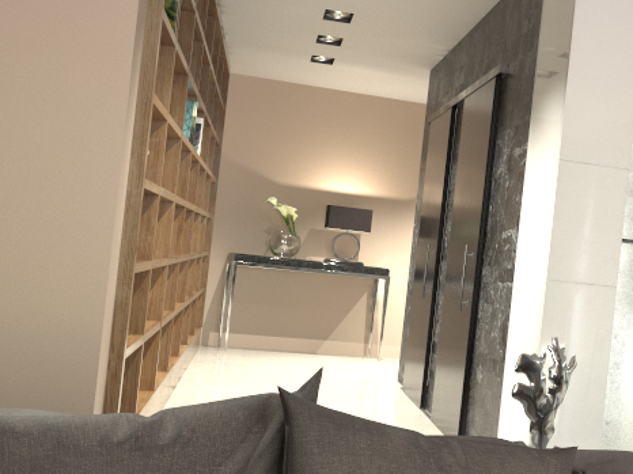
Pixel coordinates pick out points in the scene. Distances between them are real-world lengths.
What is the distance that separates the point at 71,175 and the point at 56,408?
2.48 ft

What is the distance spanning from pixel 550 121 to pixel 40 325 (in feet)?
7.46

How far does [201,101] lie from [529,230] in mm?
2934

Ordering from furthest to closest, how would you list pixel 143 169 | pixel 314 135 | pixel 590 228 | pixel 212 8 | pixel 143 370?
pixel 314 135, pixel 212 8, pixel 143 370, pixel 590 228, pixel 143 169

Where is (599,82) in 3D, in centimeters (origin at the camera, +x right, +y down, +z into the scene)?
(119, -66, 497)

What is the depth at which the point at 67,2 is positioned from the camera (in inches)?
164

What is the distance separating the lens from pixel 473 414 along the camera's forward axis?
244 inches

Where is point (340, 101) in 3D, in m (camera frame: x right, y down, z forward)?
(0.24, -1.29, 11.57)

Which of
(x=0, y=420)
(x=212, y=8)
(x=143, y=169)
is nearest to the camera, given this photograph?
(x=0, y=420)

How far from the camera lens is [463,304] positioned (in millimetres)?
6620

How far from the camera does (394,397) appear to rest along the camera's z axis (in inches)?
333

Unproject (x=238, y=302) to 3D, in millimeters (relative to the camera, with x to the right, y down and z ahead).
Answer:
(-693, 603, 11416)

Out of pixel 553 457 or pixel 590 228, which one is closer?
pixel 553 457

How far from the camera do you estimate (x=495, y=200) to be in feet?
20.5

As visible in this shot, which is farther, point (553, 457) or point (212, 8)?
point (212, 8)

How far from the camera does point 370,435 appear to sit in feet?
5.40

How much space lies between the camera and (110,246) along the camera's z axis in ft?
13.6

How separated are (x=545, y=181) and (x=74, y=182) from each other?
6.57 feet

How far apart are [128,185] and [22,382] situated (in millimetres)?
768

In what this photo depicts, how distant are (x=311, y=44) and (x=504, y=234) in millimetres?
3708

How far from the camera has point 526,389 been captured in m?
2.52

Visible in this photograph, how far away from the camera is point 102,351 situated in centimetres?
422

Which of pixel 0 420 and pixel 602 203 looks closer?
pixel 0 420
